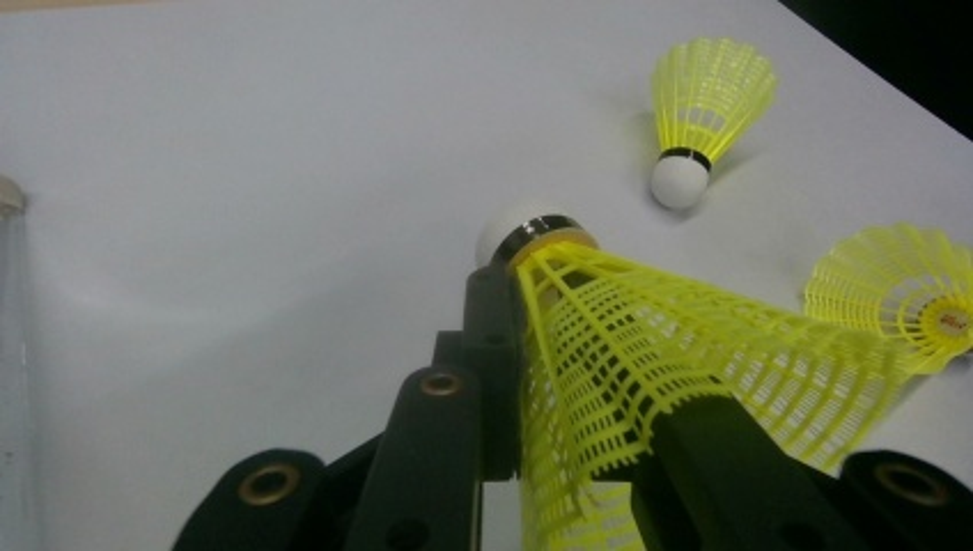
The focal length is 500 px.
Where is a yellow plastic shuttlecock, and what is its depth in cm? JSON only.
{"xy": [714, 79], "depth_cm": 24.5}
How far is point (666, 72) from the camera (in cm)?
25.9
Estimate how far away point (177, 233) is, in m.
0.191
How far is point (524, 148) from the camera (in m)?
0.258
